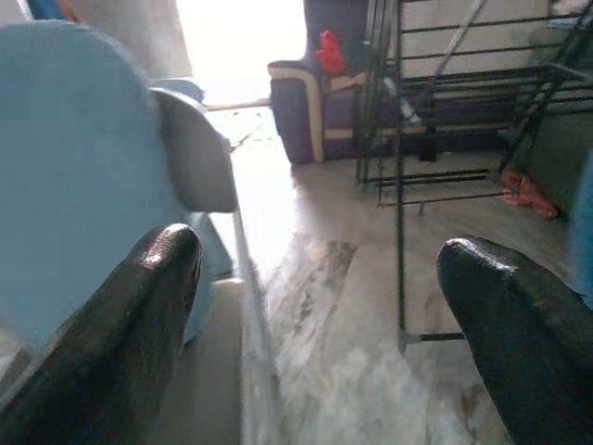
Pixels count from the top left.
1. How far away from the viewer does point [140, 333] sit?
Around 0.064 m.
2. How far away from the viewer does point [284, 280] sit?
Around 1.198 m.
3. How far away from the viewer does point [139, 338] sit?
Around 0.064 m.
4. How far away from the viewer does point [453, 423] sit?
Around 0.804 m.
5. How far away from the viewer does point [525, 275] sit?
Around 0.074 m.
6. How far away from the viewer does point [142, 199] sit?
Around 0.456 m.
